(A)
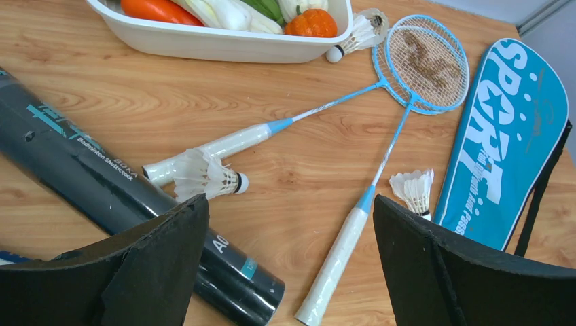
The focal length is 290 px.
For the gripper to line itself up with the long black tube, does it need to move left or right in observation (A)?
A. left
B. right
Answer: A
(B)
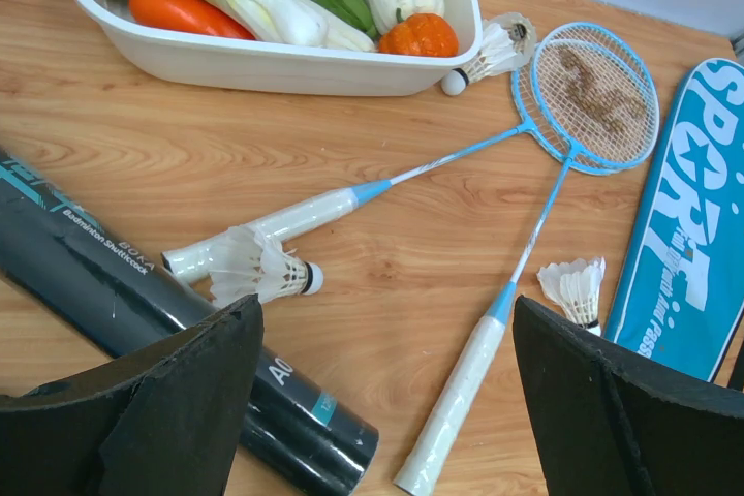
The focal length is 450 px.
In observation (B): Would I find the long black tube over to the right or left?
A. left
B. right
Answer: A
